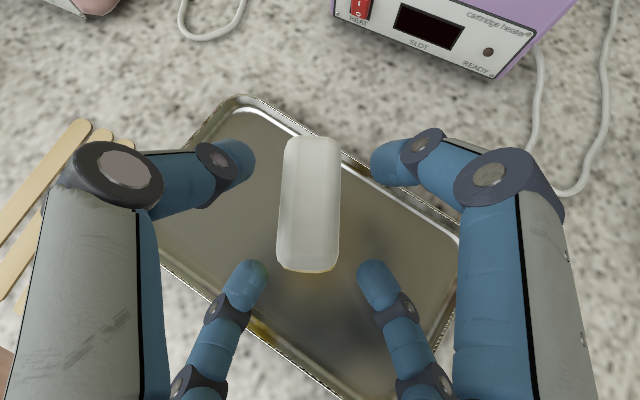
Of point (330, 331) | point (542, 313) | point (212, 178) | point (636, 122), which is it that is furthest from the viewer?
point (636, 122)

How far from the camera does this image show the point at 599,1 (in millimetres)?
302

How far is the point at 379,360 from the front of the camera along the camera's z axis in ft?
0.687

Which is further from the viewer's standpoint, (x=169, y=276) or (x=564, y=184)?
(x=564, y=184)

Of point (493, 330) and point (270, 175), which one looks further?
point (270, 175)

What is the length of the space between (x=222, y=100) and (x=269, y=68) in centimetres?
5.3

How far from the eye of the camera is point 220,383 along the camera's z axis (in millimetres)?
118

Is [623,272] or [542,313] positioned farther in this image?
[623,272]

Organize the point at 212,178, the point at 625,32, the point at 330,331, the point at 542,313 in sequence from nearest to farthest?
the point at 542,313 < the point at 212,178 < the point at 330,331 < the point at 625,32

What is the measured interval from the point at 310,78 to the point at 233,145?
18.7 centimetres

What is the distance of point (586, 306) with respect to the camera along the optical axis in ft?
0.740

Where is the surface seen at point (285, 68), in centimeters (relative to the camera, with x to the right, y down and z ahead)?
(-3.2, -12.2, 27.1)

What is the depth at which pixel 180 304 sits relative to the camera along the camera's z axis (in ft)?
0.715

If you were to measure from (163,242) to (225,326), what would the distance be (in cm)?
12.7

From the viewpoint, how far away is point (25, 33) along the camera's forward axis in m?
0.273

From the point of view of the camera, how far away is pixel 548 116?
266 mm

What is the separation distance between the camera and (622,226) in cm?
24.2

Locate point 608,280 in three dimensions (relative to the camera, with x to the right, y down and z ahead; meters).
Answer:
(0.229, 0.064, 0.231)

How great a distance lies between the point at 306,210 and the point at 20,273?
10.05 inches

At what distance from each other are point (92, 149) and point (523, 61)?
1.149 ft

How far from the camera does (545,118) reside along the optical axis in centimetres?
26.6

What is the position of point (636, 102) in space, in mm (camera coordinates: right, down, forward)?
(296, -91, 273)

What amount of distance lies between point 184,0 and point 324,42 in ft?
0.461
